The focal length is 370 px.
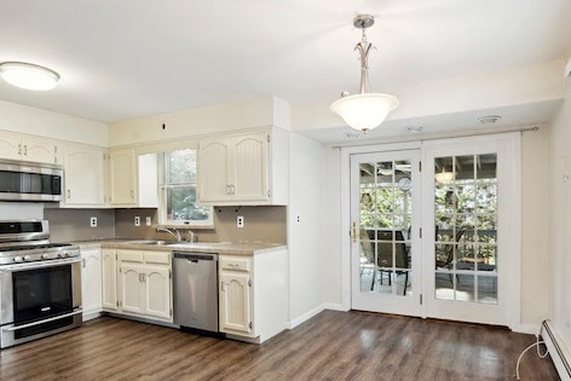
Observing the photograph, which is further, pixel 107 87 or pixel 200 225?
pixel 200 225

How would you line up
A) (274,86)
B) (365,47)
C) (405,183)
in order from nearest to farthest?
(365,47) → (274,86) → (405,183)

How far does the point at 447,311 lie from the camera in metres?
3.93

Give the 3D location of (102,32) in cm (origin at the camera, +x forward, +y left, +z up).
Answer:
(250, 118, 102)

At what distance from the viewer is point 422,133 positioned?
156 inches

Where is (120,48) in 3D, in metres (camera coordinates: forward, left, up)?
(2.74, 1.17, 1.00)

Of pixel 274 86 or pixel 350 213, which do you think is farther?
pixel 350 213

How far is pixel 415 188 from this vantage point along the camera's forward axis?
413 centimetres

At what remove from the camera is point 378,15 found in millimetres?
2201

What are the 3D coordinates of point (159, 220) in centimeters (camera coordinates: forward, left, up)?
(488, 162, -40)

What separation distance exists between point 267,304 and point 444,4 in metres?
2.88

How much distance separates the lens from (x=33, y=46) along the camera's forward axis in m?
2.73

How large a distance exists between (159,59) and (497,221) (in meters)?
3.54

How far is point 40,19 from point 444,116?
10.1 feet

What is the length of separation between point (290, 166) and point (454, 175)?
1800mm

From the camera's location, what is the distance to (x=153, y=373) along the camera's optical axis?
9.51 ft

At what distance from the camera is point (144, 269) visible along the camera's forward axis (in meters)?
4.19

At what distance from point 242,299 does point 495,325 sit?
2.64 meters

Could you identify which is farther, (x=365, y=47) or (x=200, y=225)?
(x=200, y=225)

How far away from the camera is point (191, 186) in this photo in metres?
4.67

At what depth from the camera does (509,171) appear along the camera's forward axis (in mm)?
3657

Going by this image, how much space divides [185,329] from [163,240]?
136 cm

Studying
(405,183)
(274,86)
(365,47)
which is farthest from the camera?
(405,183)
